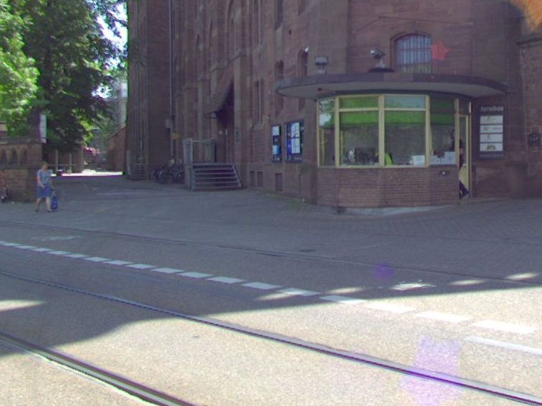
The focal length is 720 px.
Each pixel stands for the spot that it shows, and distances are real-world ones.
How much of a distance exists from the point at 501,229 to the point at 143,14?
156 feet

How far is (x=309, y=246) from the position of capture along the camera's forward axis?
13.2 meters

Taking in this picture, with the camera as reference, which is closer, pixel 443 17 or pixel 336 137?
pixel 443 17

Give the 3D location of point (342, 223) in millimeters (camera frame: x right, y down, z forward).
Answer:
(1616, 447, 16166)

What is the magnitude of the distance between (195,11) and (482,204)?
1219 inches

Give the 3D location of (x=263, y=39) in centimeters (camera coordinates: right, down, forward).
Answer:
(-25, -610, 2790)

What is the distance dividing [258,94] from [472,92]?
1426cm

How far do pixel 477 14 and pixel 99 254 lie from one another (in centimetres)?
1121

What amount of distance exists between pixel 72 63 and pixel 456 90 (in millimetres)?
35714

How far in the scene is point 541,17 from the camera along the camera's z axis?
17329 mm

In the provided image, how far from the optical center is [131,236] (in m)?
16.7

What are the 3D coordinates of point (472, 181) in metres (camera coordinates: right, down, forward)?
(5.27, -0.53, 18.39)

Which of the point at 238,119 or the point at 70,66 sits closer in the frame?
the point at 238,119

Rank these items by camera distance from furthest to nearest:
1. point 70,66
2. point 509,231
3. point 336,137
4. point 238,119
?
point 70,66
point 238,119
point 336,137
point 509,231

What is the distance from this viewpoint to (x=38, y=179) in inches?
960

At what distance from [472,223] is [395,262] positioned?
13.9 ft

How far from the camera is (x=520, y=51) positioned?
58.8 ft

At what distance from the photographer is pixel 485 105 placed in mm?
18231

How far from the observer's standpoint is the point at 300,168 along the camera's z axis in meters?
23.5

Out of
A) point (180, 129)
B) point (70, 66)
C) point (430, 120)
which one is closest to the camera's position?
point (430, 120)

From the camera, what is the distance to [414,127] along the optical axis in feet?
62.7

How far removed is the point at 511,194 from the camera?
17.9 metres

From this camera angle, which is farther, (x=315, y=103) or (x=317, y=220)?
(x=315, y=103)
